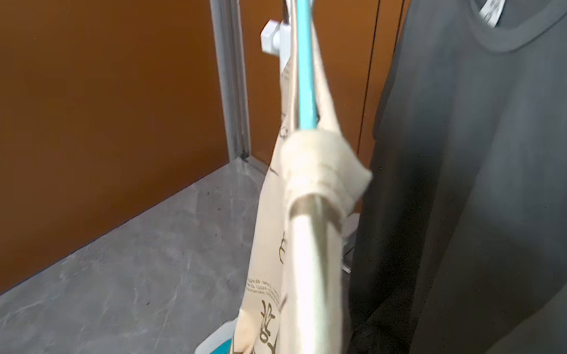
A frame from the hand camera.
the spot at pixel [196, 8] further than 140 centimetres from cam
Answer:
no
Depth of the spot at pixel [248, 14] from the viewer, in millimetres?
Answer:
roughly 785 millimetres
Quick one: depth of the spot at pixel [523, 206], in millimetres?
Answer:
roughly 189 millimetres
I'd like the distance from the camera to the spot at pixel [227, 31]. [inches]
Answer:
roughly 32.2 inches
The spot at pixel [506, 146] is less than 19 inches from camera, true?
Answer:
yes
